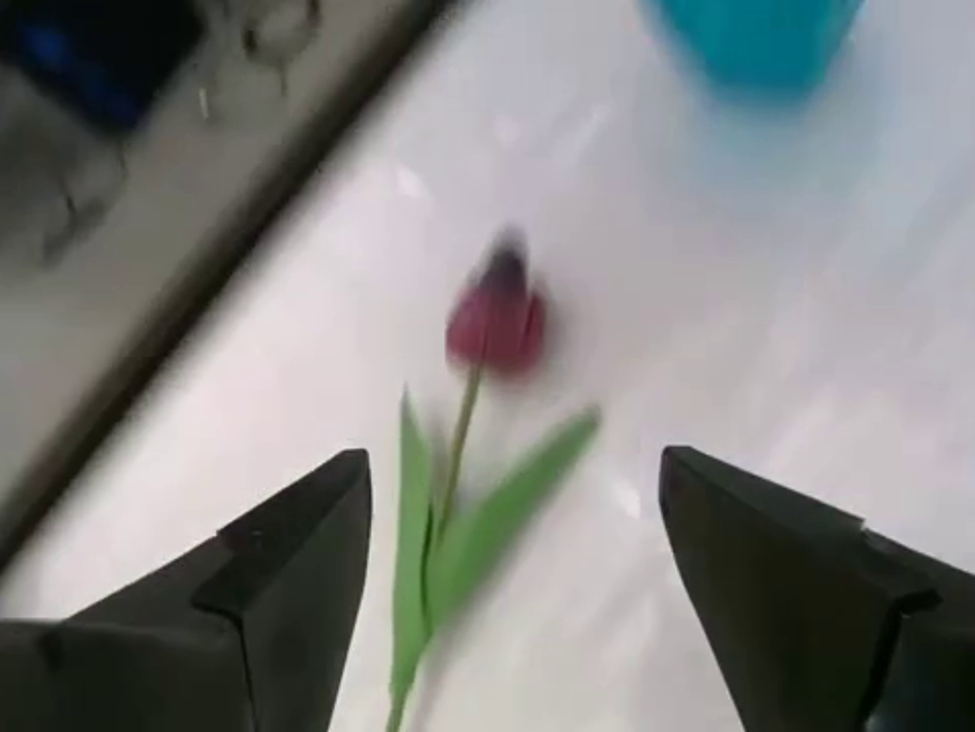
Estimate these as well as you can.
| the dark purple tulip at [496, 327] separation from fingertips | 14.1 centimetres |
